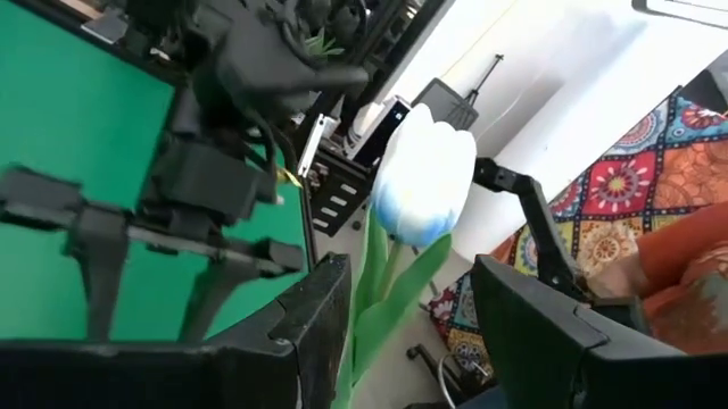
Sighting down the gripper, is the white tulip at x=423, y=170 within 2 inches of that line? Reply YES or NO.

YES

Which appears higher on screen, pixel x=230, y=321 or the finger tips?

the finger tips

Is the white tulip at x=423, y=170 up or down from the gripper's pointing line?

up

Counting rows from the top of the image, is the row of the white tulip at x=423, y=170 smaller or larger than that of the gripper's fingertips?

smaller

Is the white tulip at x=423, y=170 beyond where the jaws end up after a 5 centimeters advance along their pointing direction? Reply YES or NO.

NO

